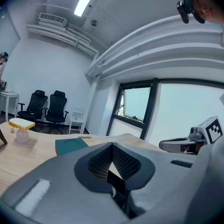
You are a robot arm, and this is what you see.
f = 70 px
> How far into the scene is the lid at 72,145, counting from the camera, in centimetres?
27.6 cm
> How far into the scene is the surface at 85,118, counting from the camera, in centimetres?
200.2 cm
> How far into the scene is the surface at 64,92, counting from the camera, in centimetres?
181.0 cm
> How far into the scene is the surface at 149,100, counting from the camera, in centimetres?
108.3 cm
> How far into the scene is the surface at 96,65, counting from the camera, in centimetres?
145.9 cm
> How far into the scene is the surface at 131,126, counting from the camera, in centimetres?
135.5 cm
